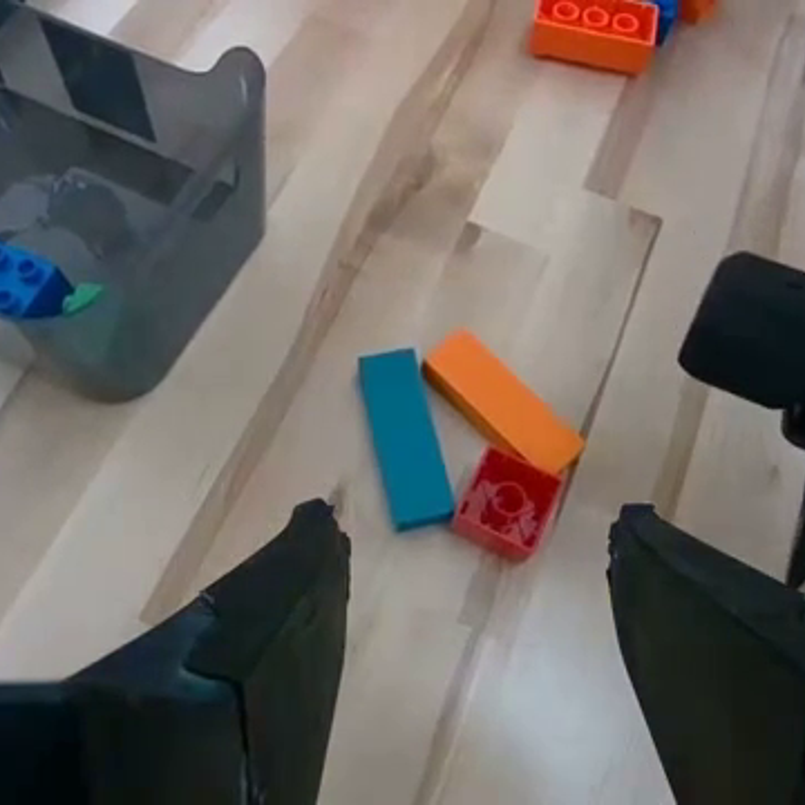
If the camera-carrying gripper advances 10 cm, do the fingertips travel past the point even with the red block @ column 510, row 495?
no
Is moving the gripper left a move toward the long blue block @ column 392, row 383?
yes
Will the fingertips stop short of the long blue block @ column 392, row 383 if the gripper is pushed forward 10 cm?
yes
